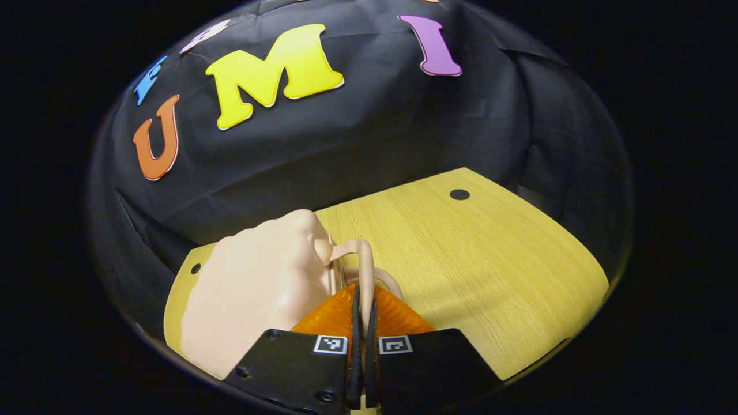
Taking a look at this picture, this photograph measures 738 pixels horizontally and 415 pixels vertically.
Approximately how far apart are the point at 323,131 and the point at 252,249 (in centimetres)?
34.1

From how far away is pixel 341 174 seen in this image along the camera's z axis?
0.459 m

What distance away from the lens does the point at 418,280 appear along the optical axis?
258mm

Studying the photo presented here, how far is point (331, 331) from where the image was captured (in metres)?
0.072

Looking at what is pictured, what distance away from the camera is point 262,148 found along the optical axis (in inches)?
14.41

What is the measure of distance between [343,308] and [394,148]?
441 millimetres

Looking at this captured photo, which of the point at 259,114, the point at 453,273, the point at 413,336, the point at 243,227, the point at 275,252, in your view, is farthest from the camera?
the point at 243,227

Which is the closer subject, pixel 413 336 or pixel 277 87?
pixel 413 336

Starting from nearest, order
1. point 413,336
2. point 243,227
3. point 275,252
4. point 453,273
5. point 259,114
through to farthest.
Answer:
point 413,336
point 275,252
point 453,273
point 259,114
point 243,227

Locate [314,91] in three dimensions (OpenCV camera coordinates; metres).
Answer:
(-0.122, -0.307, 0.322)

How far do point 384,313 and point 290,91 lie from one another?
474 mm

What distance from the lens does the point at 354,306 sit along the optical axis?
0.099m

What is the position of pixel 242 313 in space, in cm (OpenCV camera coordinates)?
(-9.6, 9.0, 9.2)

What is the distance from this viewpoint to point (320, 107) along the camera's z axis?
13.70 inches

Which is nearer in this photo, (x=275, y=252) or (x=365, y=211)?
(x=275, y=252)

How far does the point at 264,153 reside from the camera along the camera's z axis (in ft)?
1.223

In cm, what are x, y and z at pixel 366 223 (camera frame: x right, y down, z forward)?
(-0.3, 3.7, 41.6)

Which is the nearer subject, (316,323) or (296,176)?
(316,323)

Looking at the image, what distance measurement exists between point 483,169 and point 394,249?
0.491 meters

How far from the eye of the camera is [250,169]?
1.262 feet

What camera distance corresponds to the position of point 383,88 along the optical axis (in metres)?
0.349

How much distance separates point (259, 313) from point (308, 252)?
7.3 cm

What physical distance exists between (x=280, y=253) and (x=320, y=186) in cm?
34.6
